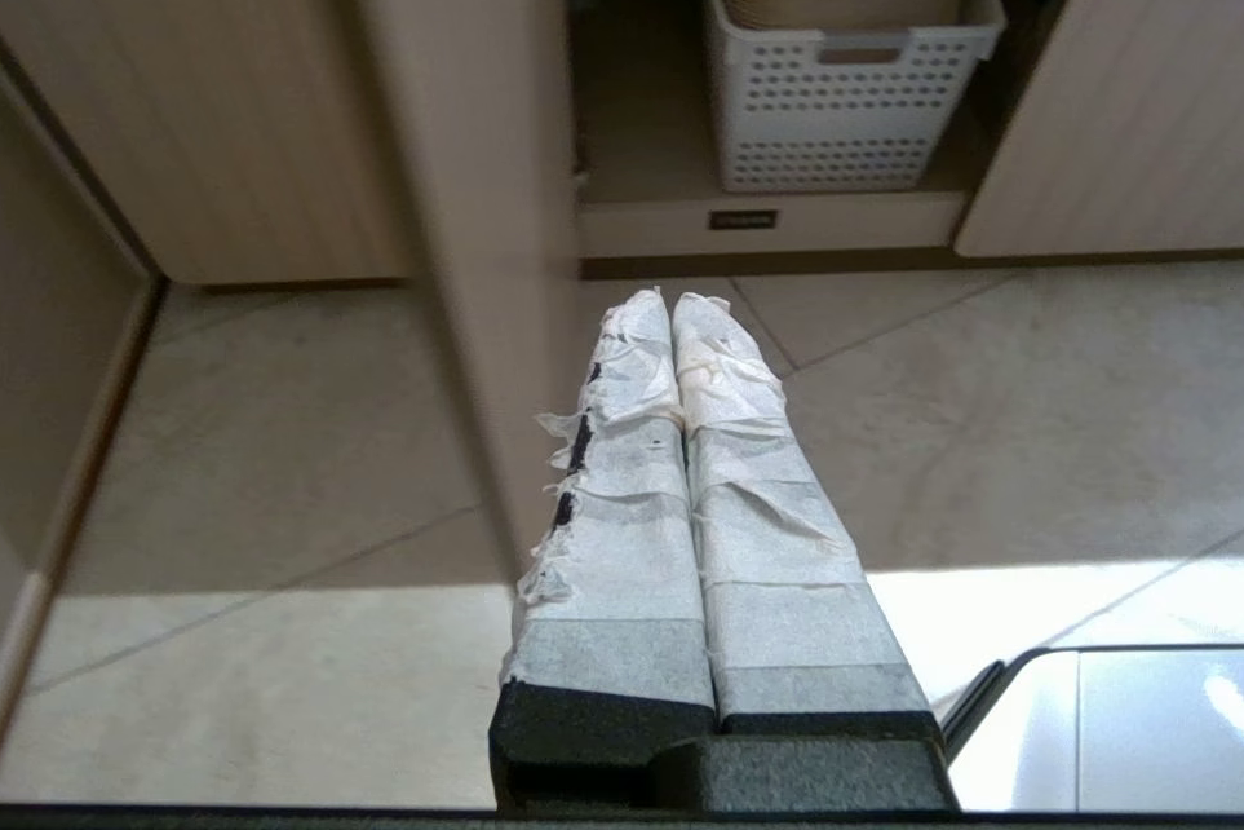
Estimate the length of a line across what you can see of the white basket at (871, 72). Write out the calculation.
True size ≈ 24.8 cm
Opposite edges: (713, 85), (976, 65)
Size in pixels = √((976 − 713)² + (85 − 65)²) = 264 px
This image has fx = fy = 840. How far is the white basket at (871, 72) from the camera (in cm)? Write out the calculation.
Distance from the camera = focal length × true size ÷ size in pixels = 840 × 24.8 ÷ 264 = 78.9 cm
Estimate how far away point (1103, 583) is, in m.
0.750
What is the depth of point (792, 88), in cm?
81.1
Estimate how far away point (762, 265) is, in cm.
95.8
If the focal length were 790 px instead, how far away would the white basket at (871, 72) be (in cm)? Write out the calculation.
Distance from the camera = focal length × true size ÷ size in pixels = 790 × 24.8 ÷ 264 = 74.2 cm
